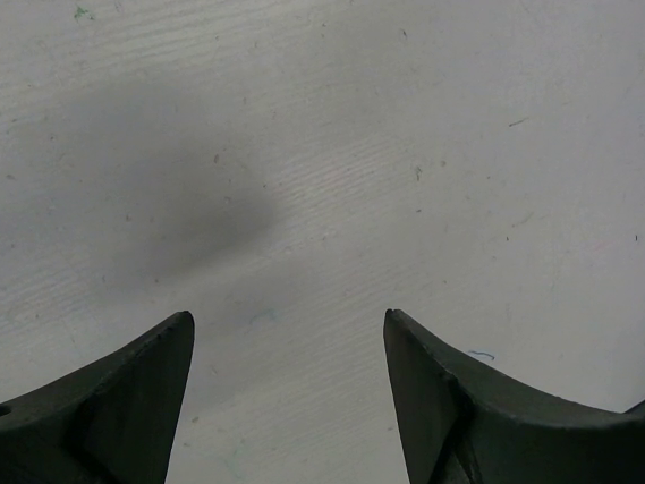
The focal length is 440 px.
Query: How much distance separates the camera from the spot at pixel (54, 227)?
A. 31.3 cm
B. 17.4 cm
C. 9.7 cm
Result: B
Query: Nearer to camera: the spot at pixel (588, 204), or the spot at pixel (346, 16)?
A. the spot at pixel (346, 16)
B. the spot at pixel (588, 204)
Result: A
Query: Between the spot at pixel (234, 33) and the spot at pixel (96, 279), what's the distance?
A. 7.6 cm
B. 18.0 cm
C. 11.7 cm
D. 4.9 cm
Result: C
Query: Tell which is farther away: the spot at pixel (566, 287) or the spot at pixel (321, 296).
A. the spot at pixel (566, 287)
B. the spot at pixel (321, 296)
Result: A
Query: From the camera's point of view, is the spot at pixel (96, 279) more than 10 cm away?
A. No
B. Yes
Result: B
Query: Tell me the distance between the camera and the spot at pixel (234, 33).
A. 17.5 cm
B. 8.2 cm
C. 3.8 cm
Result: A
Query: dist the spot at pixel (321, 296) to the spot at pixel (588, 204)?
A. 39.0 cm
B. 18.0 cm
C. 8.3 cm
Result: B
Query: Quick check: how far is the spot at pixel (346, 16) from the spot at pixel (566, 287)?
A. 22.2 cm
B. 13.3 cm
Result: A
